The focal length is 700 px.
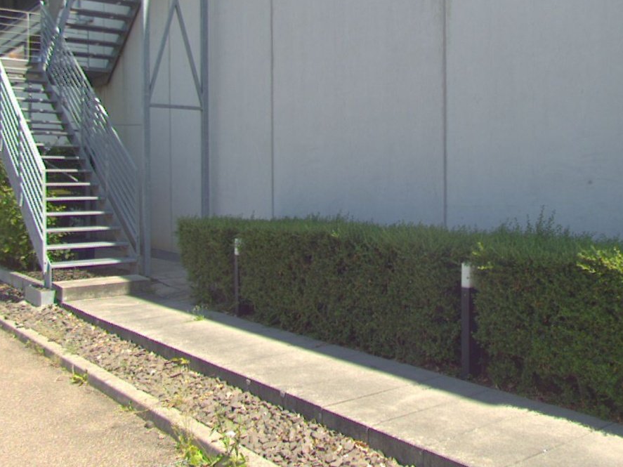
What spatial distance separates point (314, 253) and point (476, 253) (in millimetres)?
1573

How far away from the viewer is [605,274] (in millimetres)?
3588

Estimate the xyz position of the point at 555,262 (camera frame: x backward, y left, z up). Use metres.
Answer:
(-3.86, -1.37, -0.16)

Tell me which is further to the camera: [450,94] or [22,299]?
[22,299]

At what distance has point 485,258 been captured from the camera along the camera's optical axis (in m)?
4.51

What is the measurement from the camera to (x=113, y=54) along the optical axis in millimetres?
12347

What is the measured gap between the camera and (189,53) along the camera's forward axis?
10078mm

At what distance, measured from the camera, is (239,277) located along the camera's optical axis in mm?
6687

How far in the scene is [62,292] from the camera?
307 inches

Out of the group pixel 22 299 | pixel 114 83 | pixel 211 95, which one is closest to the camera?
pixel 22 299

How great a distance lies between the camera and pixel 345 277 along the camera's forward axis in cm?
542

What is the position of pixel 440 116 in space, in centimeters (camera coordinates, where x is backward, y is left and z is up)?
(-612, -115, 101)

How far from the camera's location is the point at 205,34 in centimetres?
933

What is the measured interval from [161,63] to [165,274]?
10.6 ft

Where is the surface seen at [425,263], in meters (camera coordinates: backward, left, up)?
(-4.61, -0.76, -0.19)

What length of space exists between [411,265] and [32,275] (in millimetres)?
6690

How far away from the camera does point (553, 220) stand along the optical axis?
5.23 meters

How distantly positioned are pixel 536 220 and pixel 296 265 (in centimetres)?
197

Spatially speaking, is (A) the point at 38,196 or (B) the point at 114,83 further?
(B) the point at 114,83

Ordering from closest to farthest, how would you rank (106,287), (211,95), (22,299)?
(106,287) → (22,299) → (211,95)

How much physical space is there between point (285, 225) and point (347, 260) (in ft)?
6.35

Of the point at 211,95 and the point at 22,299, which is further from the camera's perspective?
the point at 211,95

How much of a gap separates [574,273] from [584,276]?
5 centimetres
